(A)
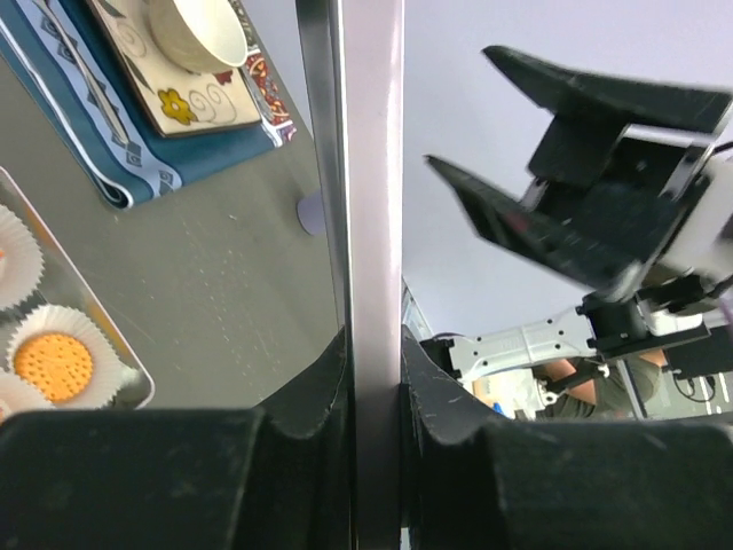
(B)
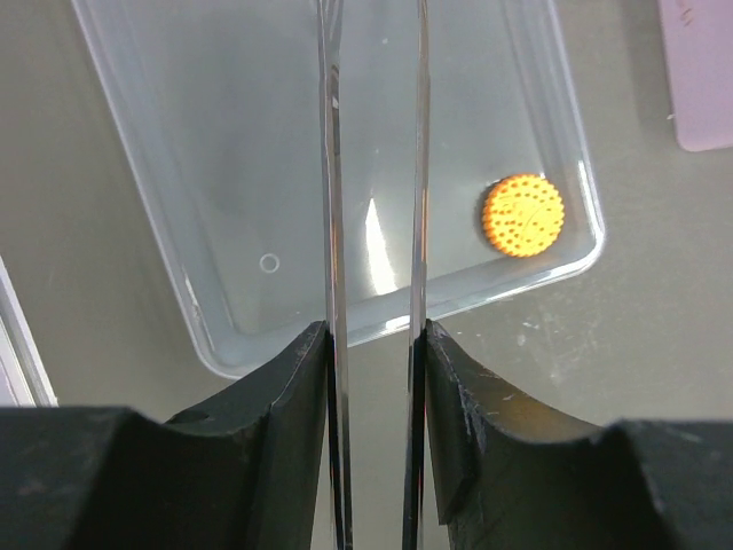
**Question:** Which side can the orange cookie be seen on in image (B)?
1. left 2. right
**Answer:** 2

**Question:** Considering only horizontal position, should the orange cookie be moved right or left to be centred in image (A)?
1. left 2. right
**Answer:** 2

